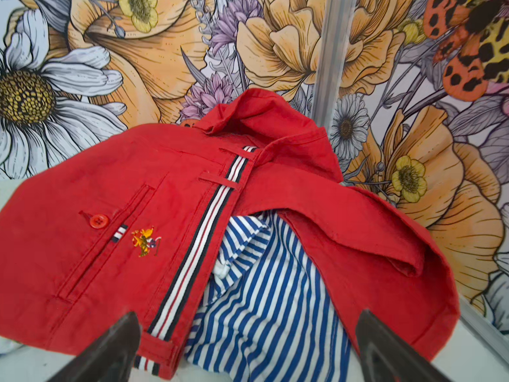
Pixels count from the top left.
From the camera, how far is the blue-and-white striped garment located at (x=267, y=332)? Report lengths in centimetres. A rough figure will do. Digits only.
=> 18
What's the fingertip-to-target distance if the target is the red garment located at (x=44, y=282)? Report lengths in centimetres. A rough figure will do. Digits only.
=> 18
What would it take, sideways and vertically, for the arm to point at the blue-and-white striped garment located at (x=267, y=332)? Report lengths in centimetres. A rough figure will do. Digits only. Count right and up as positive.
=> [2, -9]
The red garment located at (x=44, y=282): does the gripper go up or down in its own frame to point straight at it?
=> down
